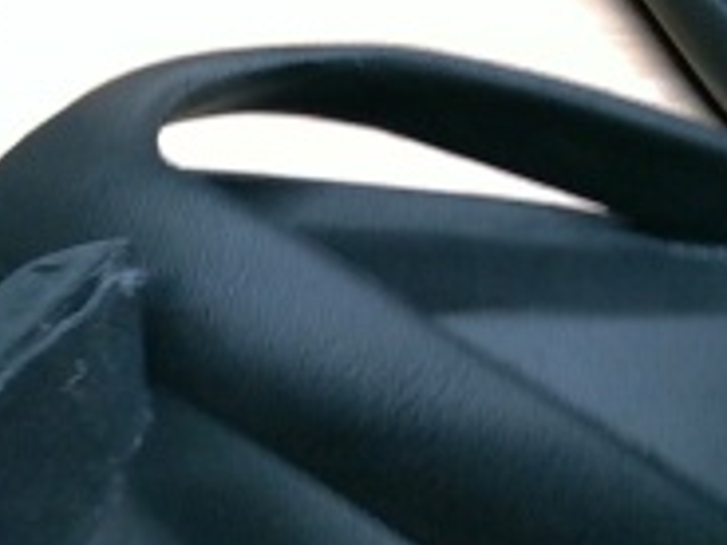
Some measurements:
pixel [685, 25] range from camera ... 22 cm
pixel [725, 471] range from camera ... 15 cm
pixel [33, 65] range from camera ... 24 cm
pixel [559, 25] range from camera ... 25 cm
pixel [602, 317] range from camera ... 18 cm
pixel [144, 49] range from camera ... 24 cm
